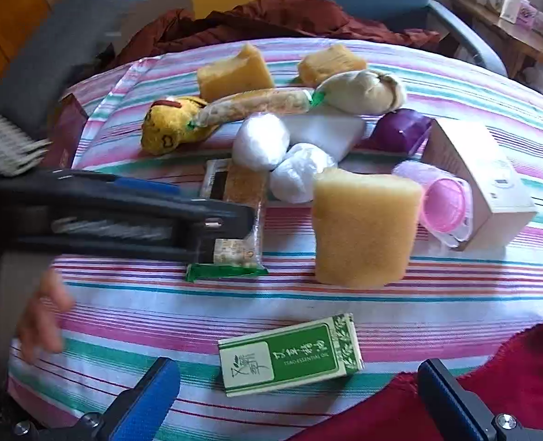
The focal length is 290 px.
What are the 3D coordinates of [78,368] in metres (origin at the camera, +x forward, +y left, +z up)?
(0.160, 0.154, -0.102)

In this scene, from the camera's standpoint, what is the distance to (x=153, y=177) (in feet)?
0.824

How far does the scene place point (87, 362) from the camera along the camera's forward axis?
0.162 m

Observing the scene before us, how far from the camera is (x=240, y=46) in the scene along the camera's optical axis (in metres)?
0.396

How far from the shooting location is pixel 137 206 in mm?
86

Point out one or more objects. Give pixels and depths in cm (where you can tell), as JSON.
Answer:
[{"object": "dark red garment", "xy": [262, 21]}, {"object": "white box", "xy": [484, 183], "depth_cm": 14.9}, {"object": "green box", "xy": [292, 354], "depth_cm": 12.6}, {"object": "pink cup", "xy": [443, 201], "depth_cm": 13.5}, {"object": "red cloth", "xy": [438, 437]}]

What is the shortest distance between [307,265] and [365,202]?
2.76 inches

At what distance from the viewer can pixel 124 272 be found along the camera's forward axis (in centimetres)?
19.8

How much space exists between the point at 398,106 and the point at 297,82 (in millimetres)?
136

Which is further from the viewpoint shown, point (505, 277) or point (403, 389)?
point (505, 277)

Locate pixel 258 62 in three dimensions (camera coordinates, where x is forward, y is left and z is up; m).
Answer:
(0.265, 0.017, 0.166)

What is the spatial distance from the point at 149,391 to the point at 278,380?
0.216ft

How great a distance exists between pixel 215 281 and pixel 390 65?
0.353 metres

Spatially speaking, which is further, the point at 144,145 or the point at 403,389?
the point at 144,145

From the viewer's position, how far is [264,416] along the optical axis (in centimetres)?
13.4

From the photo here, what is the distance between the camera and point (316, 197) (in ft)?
0.448

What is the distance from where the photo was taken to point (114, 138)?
303 mm

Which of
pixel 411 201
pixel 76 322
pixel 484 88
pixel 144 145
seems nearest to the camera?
pixel 411 201
